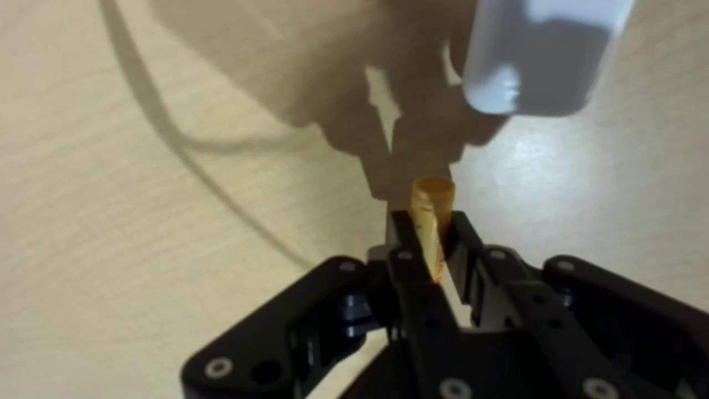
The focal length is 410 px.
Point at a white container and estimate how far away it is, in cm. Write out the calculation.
Location: (543, 40)
Endpoints: (467, 57), (610, 57)
Size in the image = 610 − 467 = 143 px
Actual size ≈ 4.3 cm
Distance = focal length × actual size / size in the image = 410 × 4.3 / 143 = 12.3 cm
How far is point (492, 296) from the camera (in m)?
0.12
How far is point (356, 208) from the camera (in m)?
0.20
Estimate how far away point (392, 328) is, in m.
0.11
